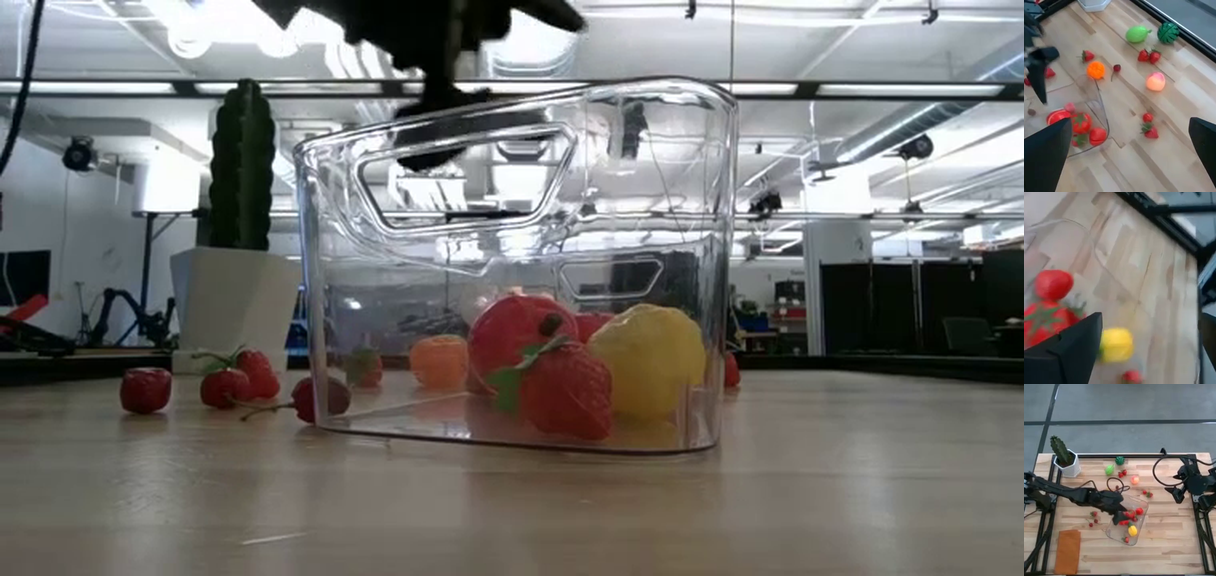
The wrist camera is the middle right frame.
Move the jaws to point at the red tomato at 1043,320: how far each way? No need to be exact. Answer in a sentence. The move is 0.11 m to the left and 0.04 m down.
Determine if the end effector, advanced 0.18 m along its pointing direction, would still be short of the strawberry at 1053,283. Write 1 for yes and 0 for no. 0
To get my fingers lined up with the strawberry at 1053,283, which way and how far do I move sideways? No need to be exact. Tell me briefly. 0.12 m to the left, approximately.
